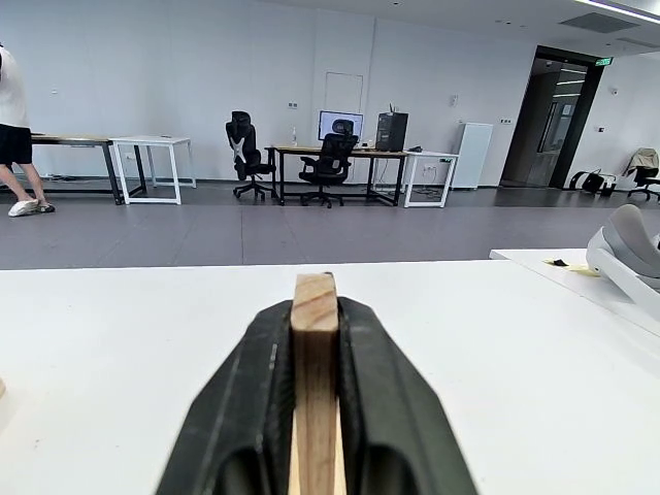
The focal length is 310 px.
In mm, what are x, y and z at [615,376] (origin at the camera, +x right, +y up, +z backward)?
(235, -82, -251)

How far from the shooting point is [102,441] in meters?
0.174

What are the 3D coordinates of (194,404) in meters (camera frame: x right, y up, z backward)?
(-0.025, -0.025, -0.060)

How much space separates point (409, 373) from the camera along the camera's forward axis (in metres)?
0.062

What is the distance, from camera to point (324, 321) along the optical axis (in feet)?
0.254

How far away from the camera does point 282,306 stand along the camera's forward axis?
86 millimetres

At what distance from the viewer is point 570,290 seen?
1.287ft

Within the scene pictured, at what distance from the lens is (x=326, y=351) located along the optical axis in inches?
3.05

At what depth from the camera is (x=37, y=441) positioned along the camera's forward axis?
17.2cm

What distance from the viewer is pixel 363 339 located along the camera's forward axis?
69 millimetres

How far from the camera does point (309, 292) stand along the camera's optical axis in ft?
0.291
